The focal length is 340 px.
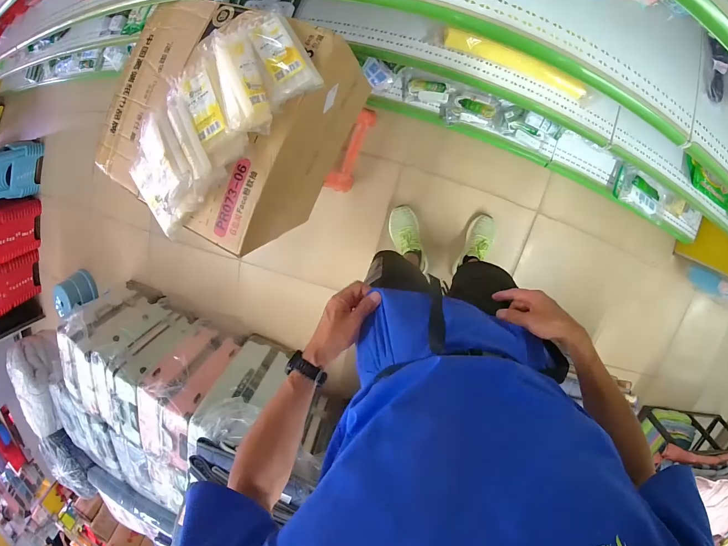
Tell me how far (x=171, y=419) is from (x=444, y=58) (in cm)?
150.2

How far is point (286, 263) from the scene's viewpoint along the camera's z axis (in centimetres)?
162.3

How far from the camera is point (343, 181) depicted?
1.268 metres

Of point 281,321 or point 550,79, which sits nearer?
point 550,79

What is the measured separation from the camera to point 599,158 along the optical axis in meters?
1.069

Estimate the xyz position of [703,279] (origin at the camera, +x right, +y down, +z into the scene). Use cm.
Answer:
(176.1, 0.3, 111.0)

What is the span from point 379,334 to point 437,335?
0.107 meters

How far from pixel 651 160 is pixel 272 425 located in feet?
3.729

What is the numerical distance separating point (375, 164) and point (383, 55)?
61.2cm

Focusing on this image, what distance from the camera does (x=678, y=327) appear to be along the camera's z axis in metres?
1.428

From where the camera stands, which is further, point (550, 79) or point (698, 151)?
point (550, 79)

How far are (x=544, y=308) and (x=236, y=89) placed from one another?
1.856 ft

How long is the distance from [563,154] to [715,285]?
3.575 ft

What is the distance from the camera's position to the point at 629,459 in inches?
10.79

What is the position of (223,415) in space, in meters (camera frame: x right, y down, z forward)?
(-0.524, 0.496, 1.077)

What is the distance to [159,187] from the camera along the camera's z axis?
48.3cm

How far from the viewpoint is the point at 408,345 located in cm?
45.8

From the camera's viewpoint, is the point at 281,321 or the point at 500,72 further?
the point at 281,321

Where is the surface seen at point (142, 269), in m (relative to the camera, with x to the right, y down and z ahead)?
(-1.349, -0.041, 1.734)

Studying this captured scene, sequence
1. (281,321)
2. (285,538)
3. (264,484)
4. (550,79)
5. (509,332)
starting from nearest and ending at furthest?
(285,538) < (264,484) < (509,332) < (550,79) < (281,321)

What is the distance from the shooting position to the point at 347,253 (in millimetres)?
1540

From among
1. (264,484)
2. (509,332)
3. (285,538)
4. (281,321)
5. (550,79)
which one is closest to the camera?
(285,538)

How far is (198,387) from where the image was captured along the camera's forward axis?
49.61 inches
